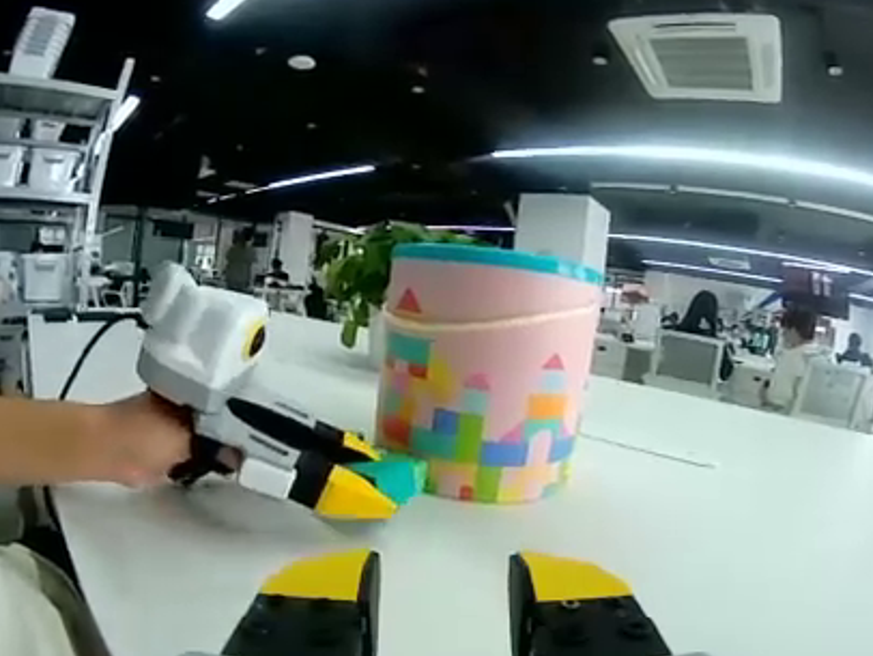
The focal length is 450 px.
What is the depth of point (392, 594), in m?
0.22
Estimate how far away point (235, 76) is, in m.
3.18
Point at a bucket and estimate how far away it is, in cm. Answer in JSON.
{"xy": [487, 373], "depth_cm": 34.2}
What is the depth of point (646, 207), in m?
5.13
